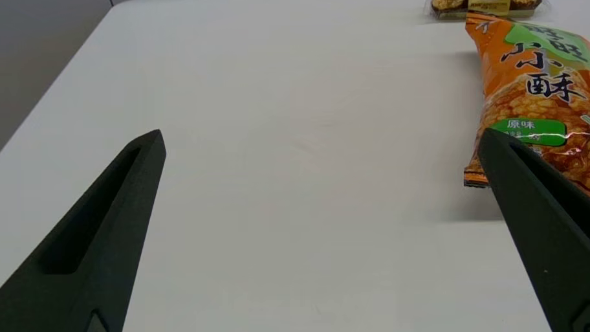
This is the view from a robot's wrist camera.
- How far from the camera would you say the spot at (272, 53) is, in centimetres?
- I'd estimate 42.8 centimetres.
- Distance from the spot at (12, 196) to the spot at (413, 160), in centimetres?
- Somewhere around 29.2 centimetres.
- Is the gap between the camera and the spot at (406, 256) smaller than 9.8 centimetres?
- No
